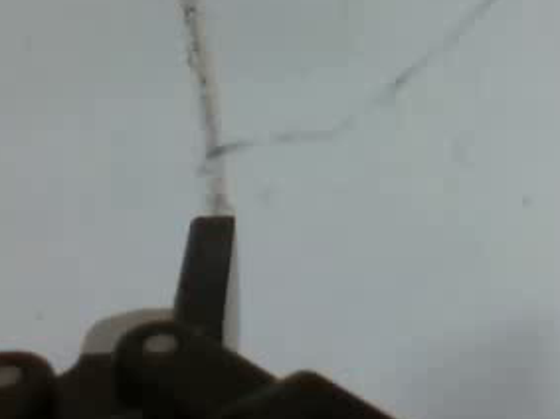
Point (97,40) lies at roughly 287 millimetres from the camera.
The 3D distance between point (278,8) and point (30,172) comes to 70 millimetres.
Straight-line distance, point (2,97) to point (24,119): 8 millimetres.
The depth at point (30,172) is 281 millimetres.
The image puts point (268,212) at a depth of 278 millimetres.
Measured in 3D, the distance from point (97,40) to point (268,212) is 59 millimetres.
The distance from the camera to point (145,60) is 285 millimetres.
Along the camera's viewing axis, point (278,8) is 287 millimetres out.
